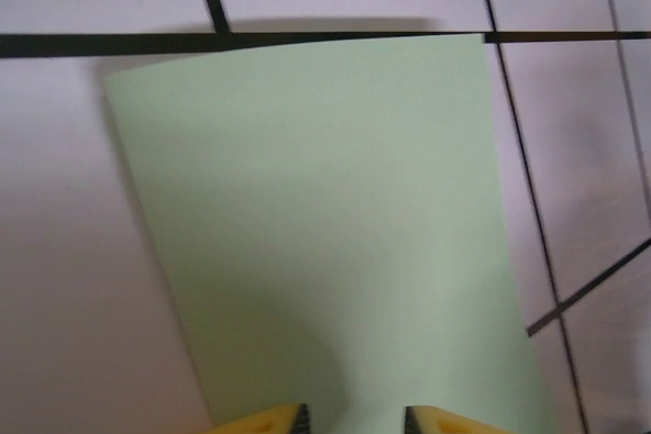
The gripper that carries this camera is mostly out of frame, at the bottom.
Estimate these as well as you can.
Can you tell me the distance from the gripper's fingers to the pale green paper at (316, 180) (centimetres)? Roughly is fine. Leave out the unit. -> 6
